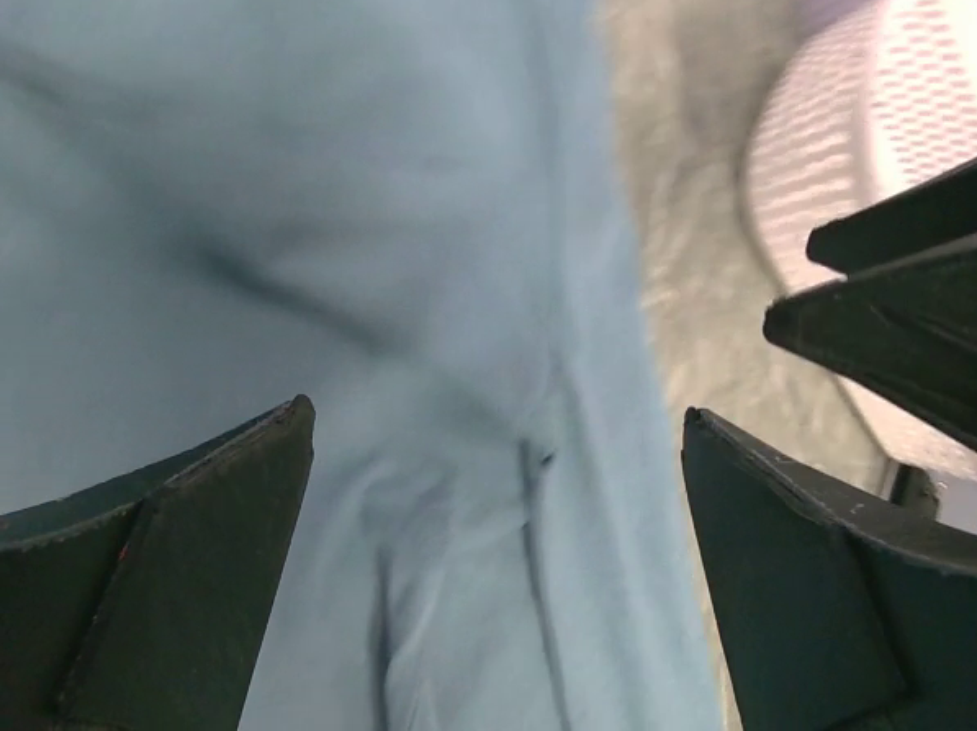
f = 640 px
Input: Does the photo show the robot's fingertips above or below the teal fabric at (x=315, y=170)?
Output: below
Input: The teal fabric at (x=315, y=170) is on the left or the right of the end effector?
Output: left
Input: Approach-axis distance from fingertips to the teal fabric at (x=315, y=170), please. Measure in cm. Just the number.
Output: 10.6
